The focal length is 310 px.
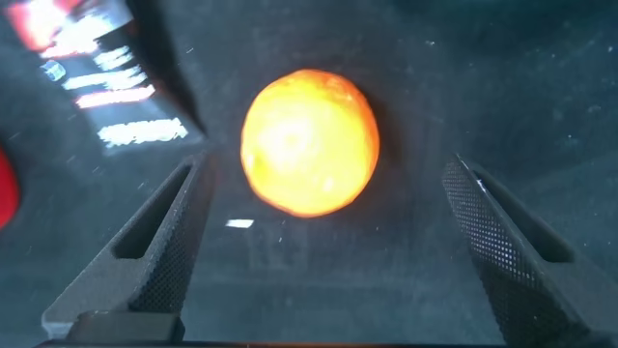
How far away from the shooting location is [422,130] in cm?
19.8

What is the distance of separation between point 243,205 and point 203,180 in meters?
0.13

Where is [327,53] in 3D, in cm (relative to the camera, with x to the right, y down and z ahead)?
(1.2, -7.1, 18.1)

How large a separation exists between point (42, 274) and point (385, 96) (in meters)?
0.35

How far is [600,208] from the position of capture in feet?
0.70

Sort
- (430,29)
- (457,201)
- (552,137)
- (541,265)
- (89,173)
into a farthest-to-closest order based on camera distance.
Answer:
(89,173)
(552,137)
(430,29)
(457,201)
(541,265)

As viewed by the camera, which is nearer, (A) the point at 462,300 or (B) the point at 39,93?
(B) the point at 39,93

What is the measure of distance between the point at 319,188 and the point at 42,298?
1.145ft

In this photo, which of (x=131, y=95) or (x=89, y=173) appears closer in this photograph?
(x=131, y=95)

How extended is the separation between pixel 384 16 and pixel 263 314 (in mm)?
273

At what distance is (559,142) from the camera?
19.4 centimetres

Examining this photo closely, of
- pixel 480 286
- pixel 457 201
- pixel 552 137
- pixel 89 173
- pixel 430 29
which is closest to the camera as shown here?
pixel 457 201

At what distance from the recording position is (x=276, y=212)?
0.796 feet

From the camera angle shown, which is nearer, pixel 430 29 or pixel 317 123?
pixel 317 123

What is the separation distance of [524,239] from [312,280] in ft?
0.69

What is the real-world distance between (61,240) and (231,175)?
17.9 centimetres

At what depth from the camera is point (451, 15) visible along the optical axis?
0.17 m

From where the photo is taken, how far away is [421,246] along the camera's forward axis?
0.25 m

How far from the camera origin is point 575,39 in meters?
0.17

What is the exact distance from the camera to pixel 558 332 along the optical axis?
70mm

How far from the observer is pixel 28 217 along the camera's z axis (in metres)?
0.27

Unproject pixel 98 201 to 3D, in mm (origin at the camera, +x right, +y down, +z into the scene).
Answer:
(-169, 20, 251)

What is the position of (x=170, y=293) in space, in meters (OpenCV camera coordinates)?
(-0.038, 0.032, 0.087)
